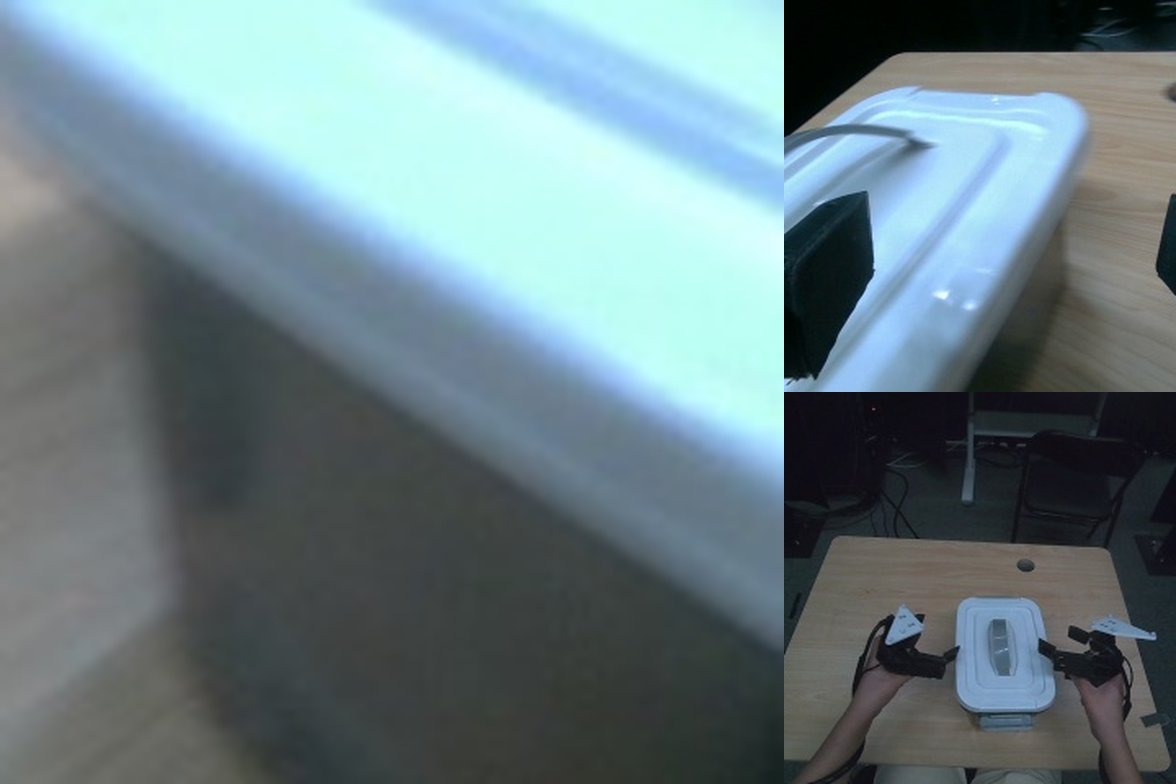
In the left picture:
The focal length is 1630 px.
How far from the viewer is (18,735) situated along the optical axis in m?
0.25

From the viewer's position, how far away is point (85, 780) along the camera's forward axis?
0.25 m

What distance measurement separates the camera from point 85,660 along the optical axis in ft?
0.87

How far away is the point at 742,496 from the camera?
14.3cm

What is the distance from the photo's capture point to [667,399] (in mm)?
146

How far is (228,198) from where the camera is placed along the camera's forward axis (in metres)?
0.17

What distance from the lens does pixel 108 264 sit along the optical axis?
1.075 feet

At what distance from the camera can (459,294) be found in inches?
6.10
